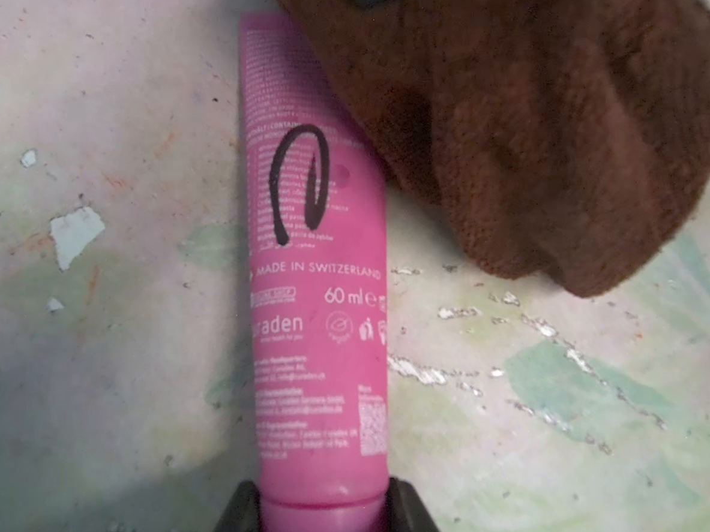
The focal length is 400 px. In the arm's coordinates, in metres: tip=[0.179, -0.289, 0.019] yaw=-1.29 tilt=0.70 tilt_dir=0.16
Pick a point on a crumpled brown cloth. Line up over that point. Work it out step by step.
Crumpled brown cloth: pixel (539, 123)
Where the gripper would land: (324, 484)
Gap right in the image ≈ 0.034 m
Gap up in the image ≈ 0.064 m
Image right, in the arm's axes = (cos(yaw), sin(yaw)) = (cos(-1.29), sin(-1.29)) = (0.277, -0.961)
Image up, in the arm's axes = (-sin(yaw), cos(yaw)) = (0.961, 0.277)
Move = gap right × image right + gap up × image up = 0.034 × (0.277, -0.961) + 0.064 × (0.961, 0.277) = (0.071, -0.015) m
New position = tip + move = (0.179, -0.289) + (0.071, -0.015) = (0.250, -0.304) m
Distance to move = √(0.071² + (-0.015)²) = 0.073 m
Lined up already (within 0.02 m)? 0.073 ≥ 0.02, so no
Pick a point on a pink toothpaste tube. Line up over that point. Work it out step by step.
Pink toothpaste tube: pixel (317, 310)
Where the gripper would land: (324, 484)
Gap right in the image ≈ -0.003 m
Gap up in the image ≈ 0.037 m
Image right, in the arm's axes = (cos(yaw), sin(yaw)) = (cos(-1.29), sin(-1.29)) = (0.277, -0.961)
Image up, in the arm's axes = (-sin(yaw), cos(yaw)) = (0.961, 0.277)
Move = gap right × image right + gap up × image up = -0.003 × (0.277, -0.961) + 0.037 × (0.961, 0.277) = (0.035, 0.013) m
New position = tip + move = (0.179, -0.289) + (0.035, 0.013) = (0.214, -0.276) m
Distance to move = √(0.035² + 0.013²) = 0.037 m
Lined up already (within 0.02 m)? 0.037 ≥ 0.02, so no
